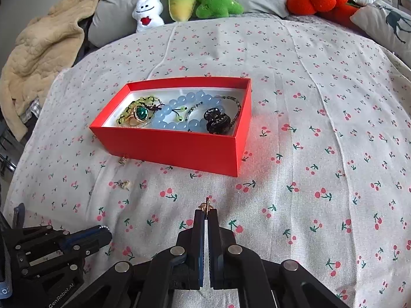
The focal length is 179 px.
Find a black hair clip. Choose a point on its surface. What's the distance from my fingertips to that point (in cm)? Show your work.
Where the fingertips would meet: at (207, 218), depth ≈ 12.9 cm
Black hair clip: at (216, 121), depth ≈ 15.6 cm
Ahead = object depth − fingertip depth = 15.6 − 12.9 = 2.7 cm
Right of the fingertips ≈ 0.8 cm
Down from the fingertips ≈ -8.0 cm
Straight-line distance = √(ahead² + right² + down²) = √(2.7² + 0.8² + (-8.0)²) = 8.5 cm
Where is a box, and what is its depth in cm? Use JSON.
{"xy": [182, 150], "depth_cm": 16.6}
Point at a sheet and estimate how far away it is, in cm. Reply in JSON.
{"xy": [328, 118], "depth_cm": 19.0}
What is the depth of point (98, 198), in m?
0.19
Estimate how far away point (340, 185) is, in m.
0.14
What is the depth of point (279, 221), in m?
0.14
